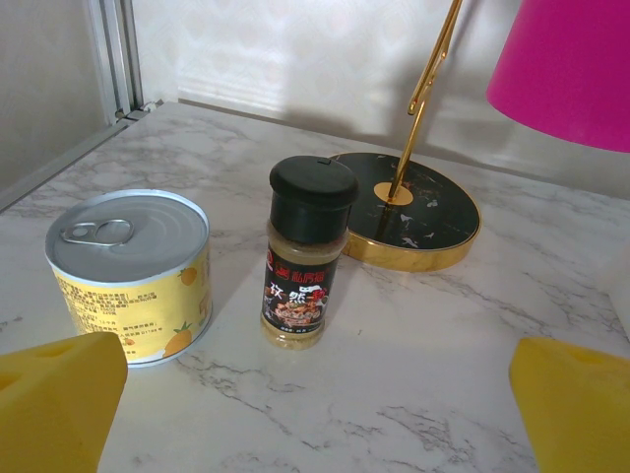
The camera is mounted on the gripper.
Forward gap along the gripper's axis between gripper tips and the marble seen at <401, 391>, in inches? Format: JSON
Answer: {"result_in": 3.0}
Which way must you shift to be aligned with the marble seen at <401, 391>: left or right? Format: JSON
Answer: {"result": "right"}
